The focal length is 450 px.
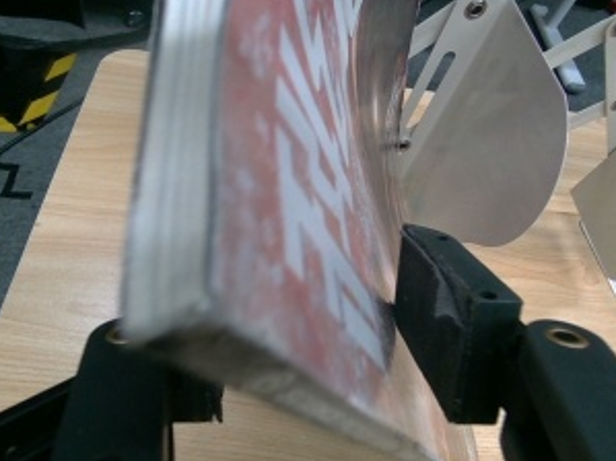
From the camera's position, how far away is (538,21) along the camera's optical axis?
181.3 centimetres

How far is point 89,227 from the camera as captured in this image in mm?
276

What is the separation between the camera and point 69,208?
0.921 feet

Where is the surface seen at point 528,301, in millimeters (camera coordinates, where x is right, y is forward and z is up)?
(147, 311, -48)

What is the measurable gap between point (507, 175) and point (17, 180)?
1.09 meters

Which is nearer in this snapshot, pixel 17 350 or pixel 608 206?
pixel 17 350

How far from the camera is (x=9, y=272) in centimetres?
86.6

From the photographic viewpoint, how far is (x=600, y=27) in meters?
0.23

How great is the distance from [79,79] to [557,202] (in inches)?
48.27

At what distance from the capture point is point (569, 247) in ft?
1.13

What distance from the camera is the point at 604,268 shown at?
12.36 inches

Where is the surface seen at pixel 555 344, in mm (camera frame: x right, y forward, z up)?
(37, 69, -17)

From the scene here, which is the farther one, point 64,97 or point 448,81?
point 64,97

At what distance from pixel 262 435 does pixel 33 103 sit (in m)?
1.18

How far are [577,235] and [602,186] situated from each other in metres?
0.05

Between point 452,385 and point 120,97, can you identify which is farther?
point 120,97

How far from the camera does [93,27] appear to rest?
129.3 centimetres
